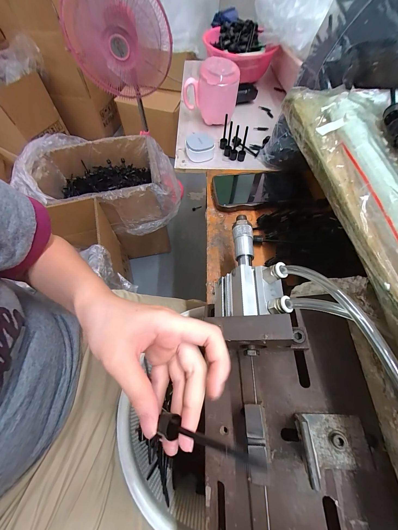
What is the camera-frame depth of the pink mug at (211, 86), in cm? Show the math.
Edge pixels: (211, 56), (211, 125)
Physical span across the view ≈ 14.7 cm
Span in pixels = 125 - 56 = 69 px
Focal length ≈ 210 px
Depth = focal length · physical span / span in pixels = 210 · 14.7 / 69 = 44.7 cm
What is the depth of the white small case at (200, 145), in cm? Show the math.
Edge pixels: (200, 131), (200, 162)
Physical span across the view ≈ 6.2 cm
Span in pixels = 162 - 131 = 31 px
Depth = focal length · physical span / span in pixels = 210 · 6.2 / 31 = 42.0 cm
